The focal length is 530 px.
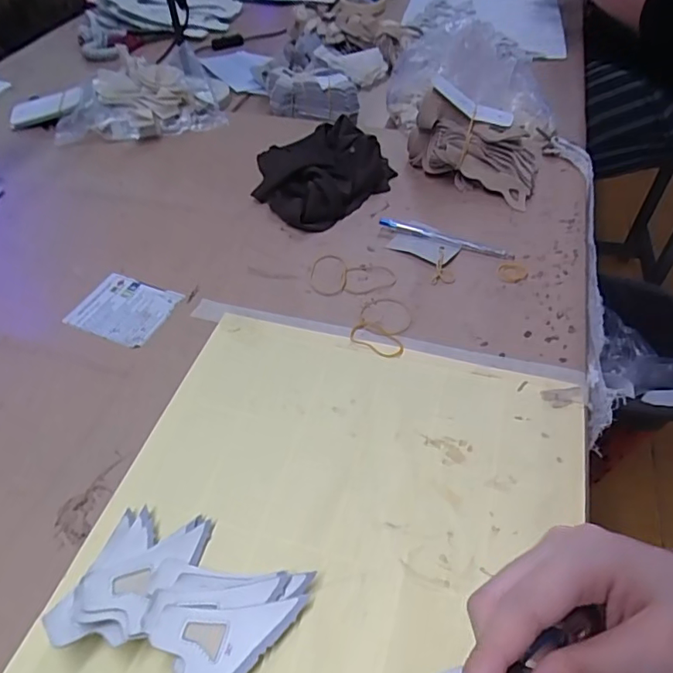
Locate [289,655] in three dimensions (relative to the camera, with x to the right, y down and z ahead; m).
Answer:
(-0.027, 0.183, 0.303)

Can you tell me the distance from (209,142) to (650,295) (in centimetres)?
86.8

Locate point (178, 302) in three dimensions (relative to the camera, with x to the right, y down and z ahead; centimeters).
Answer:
(-14.8, -3.2, 49.5)

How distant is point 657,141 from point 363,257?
0.840 meters

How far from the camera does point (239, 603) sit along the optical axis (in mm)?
313

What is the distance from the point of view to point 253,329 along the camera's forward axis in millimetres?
472

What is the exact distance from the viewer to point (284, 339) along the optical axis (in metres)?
0.464

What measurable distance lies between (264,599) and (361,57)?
844 mm

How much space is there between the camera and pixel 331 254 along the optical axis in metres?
0.534

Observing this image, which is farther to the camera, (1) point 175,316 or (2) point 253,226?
(2) point 253,226

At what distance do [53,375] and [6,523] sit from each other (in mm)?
124

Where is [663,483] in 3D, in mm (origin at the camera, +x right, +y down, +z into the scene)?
(731, 328, 1179)

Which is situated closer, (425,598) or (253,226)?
(425,598)

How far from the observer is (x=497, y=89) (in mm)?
706

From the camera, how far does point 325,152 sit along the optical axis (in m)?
0.613

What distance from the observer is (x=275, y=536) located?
1.154ft

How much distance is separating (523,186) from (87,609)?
21.34 inches

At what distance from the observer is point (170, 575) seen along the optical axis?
1.063 ft

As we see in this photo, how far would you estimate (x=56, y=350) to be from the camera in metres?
0.457

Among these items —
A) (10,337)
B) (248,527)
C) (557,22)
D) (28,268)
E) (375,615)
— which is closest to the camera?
(375,615)

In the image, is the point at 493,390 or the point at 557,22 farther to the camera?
the point at 557,22

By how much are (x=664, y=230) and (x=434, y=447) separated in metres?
1.424

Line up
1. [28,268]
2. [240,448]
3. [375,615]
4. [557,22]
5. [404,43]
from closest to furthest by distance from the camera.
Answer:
[375,615] < [240,448] < [28,268] < [404,43] < [557,22]
